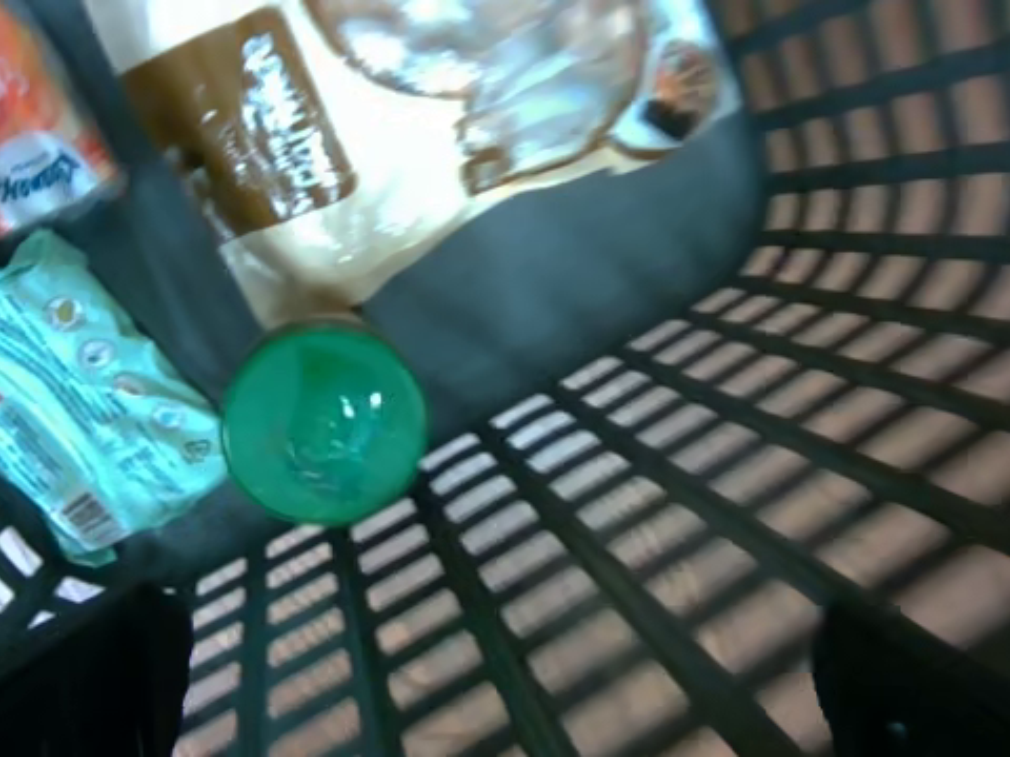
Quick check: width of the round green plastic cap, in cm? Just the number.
6.3
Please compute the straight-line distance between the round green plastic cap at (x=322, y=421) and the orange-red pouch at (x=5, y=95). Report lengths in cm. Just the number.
15.3
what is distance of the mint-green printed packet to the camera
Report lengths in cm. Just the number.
24.9
